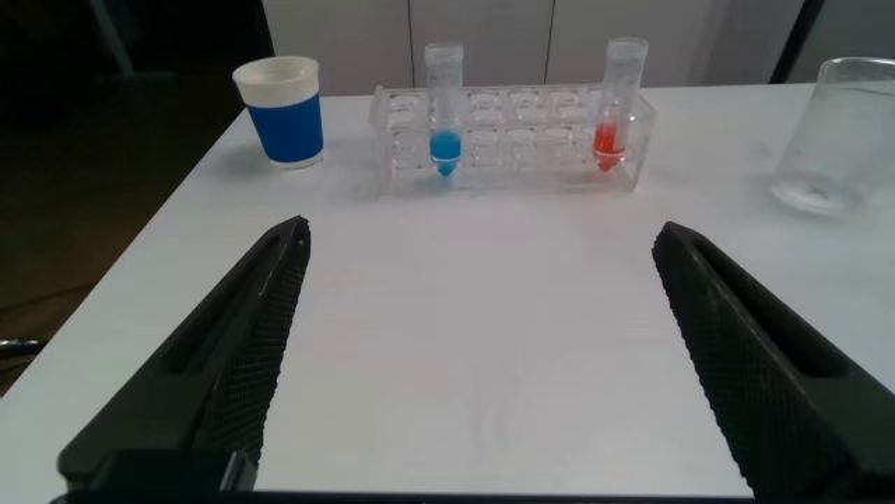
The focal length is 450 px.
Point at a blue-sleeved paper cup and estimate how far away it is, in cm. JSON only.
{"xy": [277, 84], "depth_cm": 39.7}
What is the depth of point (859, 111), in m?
0.330
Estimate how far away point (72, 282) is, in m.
1.504
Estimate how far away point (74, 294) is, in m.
1.457
